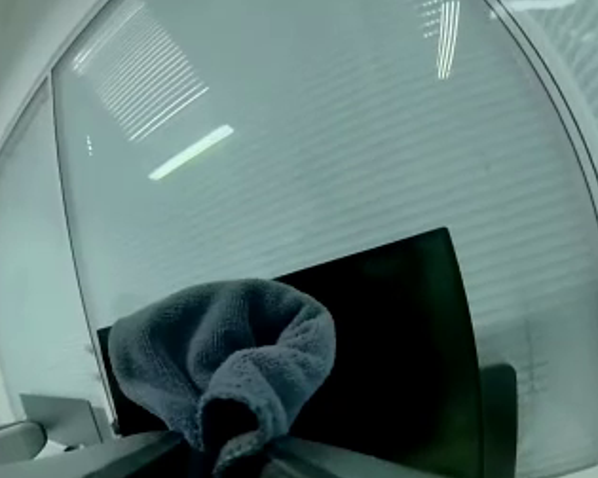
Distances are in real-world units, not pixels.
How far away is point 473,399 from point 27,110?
1.818 metres

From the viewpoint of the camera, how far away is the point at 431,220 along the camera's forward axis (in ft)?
1.621

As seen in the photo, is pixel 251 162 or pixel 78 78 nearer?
pixel 251 162

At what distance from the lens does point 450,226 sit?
485 mm

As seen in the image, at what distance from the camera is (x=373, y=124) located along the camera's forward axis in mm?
529

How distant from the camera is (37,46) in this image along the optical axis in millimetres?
963

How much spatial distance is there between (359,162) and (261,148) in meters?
0.198

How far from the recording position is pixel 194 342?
97mm

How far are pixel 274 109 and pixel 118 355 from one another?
589mm

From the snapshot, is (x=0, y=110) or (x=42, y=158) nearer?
(x=42, y=158)

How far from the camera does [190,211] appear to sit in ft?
2.088

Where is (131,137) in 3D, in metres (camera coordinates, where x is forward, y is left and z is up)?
(0.713, 0.452, 0.308)

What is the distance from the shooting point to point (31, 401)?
83.6 centimetres

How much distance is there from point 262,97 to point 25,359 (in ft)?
5.061

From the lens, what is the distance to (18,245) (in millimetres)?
924

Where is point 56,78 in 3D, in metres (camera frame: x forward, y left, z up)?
(0.890, 0.965, 0.754)

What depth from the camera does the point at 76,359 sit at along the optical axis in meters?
0.751

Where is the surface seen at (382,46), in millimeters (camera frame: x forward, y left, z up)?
(528, -173, 366)

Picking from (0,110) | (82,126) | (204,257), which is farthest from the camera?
(0,110)

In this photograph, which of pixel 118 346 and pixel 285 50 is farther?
pixel 285 50

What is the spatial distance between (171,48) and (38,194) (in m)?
0.808

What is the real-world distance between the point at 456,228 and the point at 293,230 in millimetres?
285

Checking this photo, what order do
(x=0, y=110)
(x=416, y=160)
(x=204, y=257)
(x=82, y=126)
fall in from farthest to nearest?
(x=0, y=110)
(x=82, y=126)
(x=204, y=257)
(x=416, y=160)
